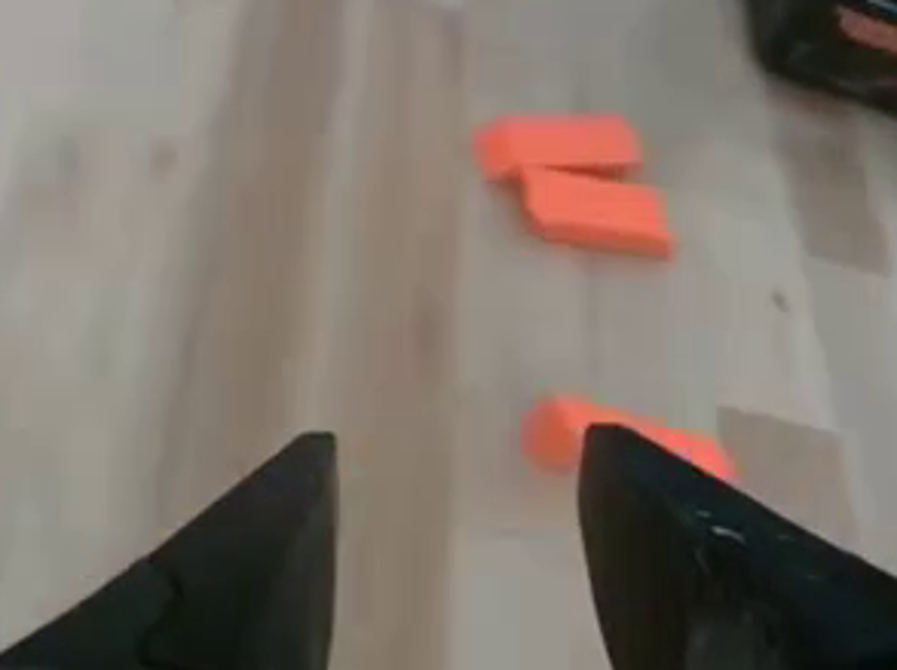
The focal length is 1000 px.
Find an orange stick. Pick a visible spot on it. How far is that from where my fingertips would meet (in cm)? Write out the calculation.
Where the fingertips would meet: pixel (472, 478), depth ≈ 11.0 cm
Orange stick: pixel (528, 142), depth ≈ 33.3 cm
Forward = object depth − fingertip depth = 33.3 − 11.0 = 22.3 cm
Right of the fingertips ≈ 3.9 cm
Down from the fingertips ≈ -7.4 cm
Distance = √(forward² + right² + down²) = √(22.3² + 3.9² + (-7.4)²) = 23.8 cm
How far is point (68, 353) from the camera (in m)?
0.253
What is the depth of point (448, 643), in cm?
24.5
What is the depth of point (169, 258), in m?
0.278
